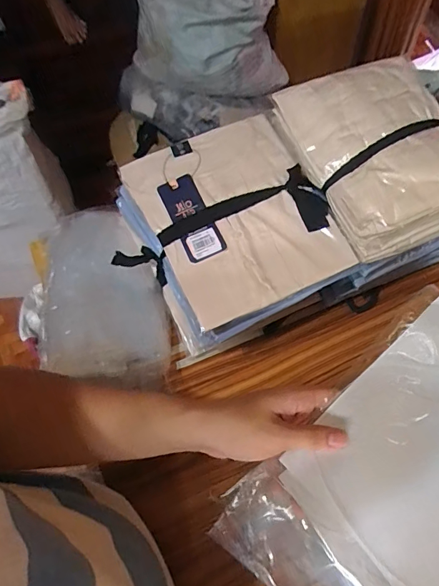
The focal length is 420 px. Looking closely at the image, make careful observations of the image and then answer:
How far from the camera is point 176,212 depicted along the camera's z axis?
0.53 metres

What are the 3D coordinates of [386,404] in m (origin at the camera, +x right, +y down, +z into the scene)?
(0.158, 0.106, 0.380)

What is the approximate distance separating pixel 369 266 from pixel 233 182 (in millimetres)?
205

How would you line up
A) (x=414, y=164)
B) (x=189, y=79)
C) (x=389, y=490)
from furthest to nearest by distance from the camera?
(x=189, y=79) > (x=414, y=164) > (x=389, y=490)

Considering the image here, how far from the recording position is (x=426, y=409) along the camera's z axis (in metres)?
0.39

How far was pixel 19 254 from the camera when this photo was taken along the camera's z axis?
1.41 m

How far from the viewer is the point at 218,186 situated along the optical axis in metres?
0.54

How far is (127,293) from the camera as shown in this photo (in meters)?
0.61

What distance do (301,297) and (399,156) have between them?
210 millimetres

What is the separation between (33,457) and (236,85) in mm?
1299

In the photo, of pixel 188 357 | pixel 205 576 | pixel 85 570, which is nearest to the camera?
pixel 85 570

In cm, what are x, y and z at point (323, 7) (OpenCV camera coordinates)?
(32.9, -88.0, 138.4)

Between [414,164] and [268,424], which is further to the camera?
[414,164]

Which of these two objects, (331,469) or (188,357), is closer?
(331,469)

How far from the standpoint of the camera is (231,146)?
575mm

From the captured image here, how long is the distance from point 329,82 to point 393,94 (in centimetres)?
8.6

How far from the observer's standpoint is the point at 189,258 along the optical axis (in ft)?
1.66

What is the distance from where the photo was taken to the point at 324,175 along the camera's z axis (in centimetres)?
54.6

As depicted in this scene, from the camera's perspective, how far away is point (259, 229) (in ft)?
1.69

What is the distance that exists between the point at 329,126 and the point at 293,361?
313 mm

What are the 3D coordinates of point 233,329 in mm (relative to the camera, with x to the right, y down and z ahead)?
(18, 44, 495)

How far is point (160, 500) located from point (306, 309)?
1.072 ft

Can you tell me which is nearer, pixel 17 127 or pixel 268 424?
pixel 268 424
